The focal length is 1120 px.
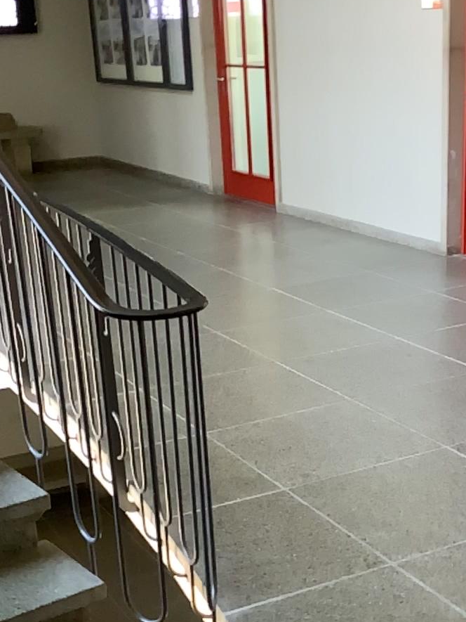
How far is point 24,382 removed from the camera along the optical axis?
3.13 metres

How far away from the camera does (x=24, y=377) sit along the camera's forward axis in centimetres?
314

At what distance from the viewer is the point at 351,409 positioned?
4.51 m

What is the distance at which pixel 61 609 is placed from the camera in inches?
113

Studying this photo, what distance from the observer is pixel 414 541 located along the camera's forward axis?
3.34m

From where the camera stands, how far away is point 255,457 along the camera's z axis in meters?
4.08
